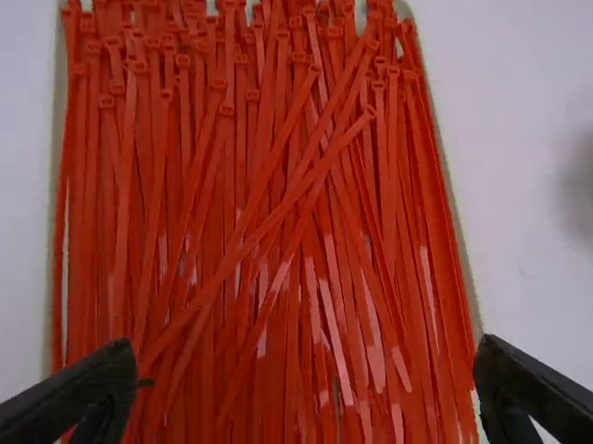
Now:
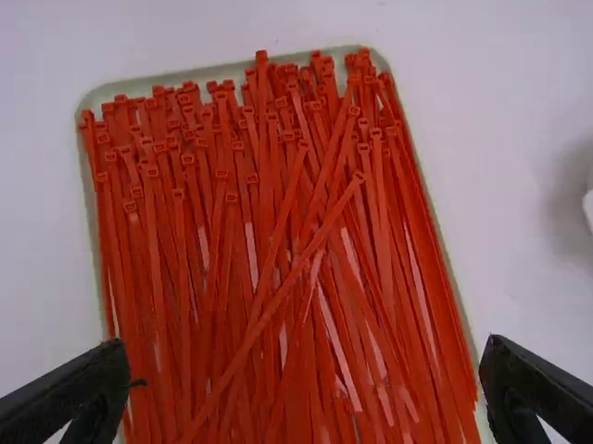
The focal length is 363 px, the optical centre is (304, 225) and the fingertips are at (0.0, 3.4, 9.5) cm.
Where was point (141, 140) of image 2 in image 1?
[132, 33]
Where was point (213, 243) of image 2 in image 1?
[198, 155]
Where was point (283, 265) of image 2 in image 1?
[275, 192]
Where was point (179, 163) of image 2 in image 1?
[172, 65]
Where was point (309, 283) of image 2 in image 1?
[302, 216]
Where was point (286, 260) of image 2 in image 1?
[279, 187]
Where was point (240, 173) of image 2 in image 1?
[239, 87]
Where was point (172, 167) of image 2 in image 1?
[163, 69]
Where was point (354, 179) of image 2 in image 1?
[365, 114]
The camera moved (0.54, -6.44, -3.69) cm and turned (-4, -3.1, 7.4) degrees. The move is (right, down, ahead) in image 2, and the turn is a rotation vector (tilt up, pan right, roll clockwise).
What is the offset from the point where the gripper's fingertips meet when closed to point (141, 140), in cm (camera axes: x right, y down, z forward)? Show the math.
Match in image 1: (132, 33)
Lens distortion: small
Without the rotation = (132, 33) rotated by (4, 3.1, -7.4) degrees = (125, 28)
Shift in y = 28 - 140 = -112 px
Pixels from centre = 28 - 225 = -197 px
Depth = (focal length * move down - pixels from centre * move ahead) / shift = (363 * (-6.44) - (-197) * (-3.69)) / (-112) = (-2337.72 - 726.93) / (-112) = -3064.65 / (-112) = 27.4 cm
Right of the camera = (x - centre x) * depth / focal length = (141 - 304) * 27.4 / 363 = -12.3 cm
Down from the camera = (y - centre y) * depth / focal length = (140 - 225) * 27.4 / 363 = -6.4 cm
Offset = (right, down, depth) - fingertips = (-12.3, -6.4, 27.4) - (0.0, 3.4, 9.5) = (-12.3, -9.8, 17.9) cm
Between the fingers? no
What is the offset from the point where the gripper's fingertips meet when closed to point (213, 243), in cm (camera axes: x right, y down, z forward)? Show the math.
Match in image 1: (198, 155)
Lens distortion: small
Without the rotation = (198, 155) rotated by (4, 3.1, -7.4) degrees = (208, 143)
Shift in y = 143 - 243 = -100 px
Pixels from centre = 143 - 225 = -82 px
Depth = (focal length * move down - pixels from centre * move ahead) / shift = (363 * (-6.44) - (-82) * (-3.69)) / (-100) = (-2337.72 - 302.58) / (-100) = -2640.3 / (-100) = 26.4 cm
Right of the camera = (x - centre x) * depth / focal length = (213 - 304) * 26.4 / 363 = -6.6 cm
Down from the camera = (y - centre y) * depth / focal length = (243 - 225) * 26.4 / 363 = 1.3 cm
Offset = (right, down, depth) - fingertips = (-6.6, 1.3, 26.4) - (0.0, 3.4, 9.5) = (-6.6, -2.1, 16.9) cm
Between the fingers? no
